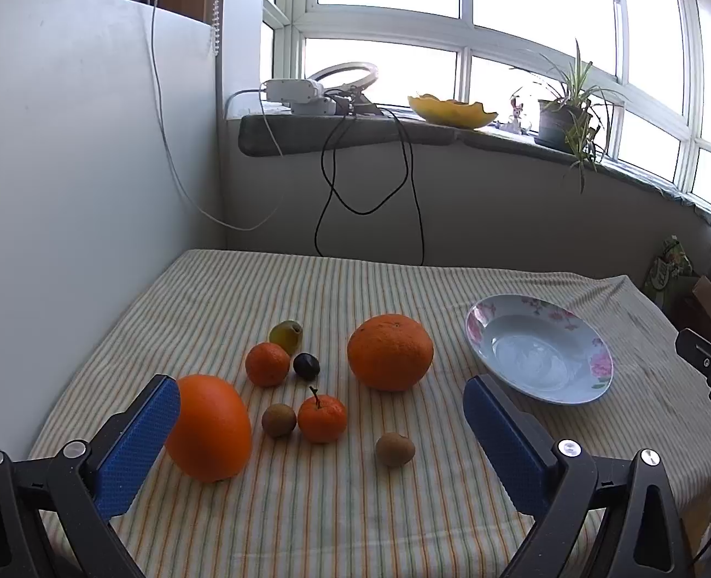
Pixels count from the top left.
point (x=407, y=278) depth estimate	46.0 cm
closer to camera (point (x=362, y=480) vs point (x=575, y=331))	point (x=362, y=480)
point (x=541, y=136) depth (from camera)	66.4 cm
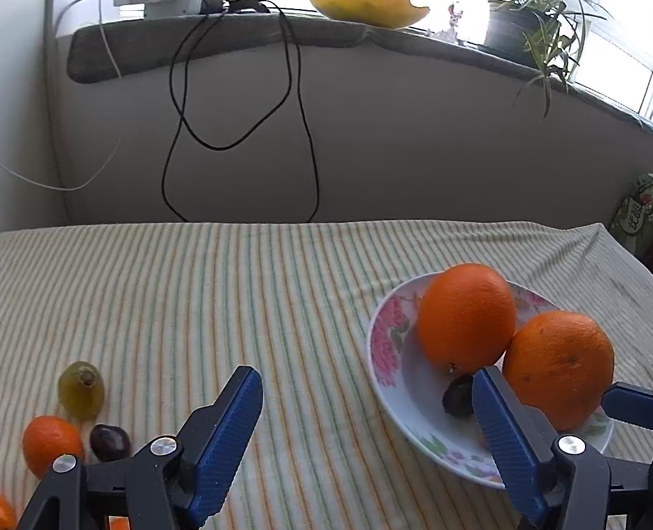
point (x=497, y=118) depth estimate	53.7 cm
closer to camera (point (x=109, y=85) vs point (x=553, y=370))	point (x=553, y=370)
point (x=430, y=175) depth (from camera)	59.1 cm
